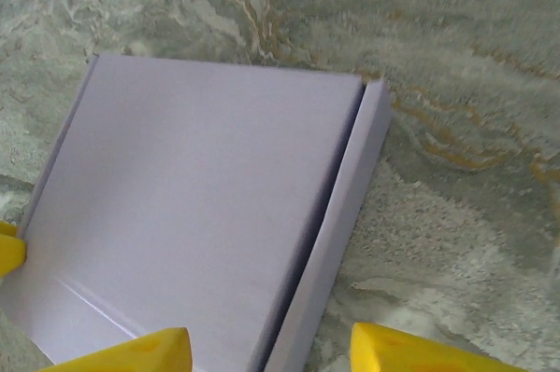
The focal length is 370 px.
Horizontally, the paper box near (200, 214) is offset from the gripper to the left.
Along the gripper's pointing direction, the paper box near (200, 214) lies ahead of the fingertips by 3.4 in.
